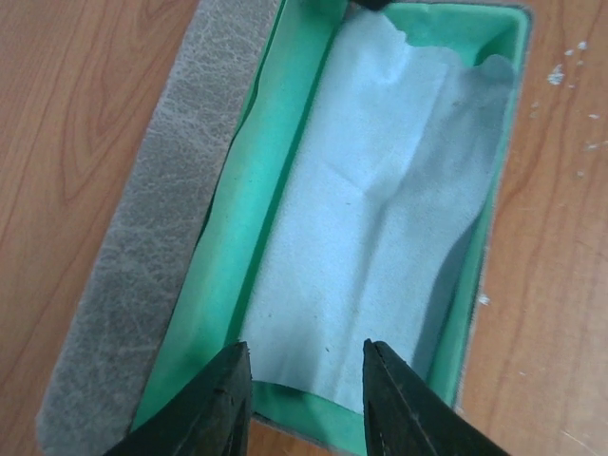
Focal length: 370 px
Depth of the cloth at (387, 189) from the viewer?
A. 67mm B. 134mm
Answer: B.
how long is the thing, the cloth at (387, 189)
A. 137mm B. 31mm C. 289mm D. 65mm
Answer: A.
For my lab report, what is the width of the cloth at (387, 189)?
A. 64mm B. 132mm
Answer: A.
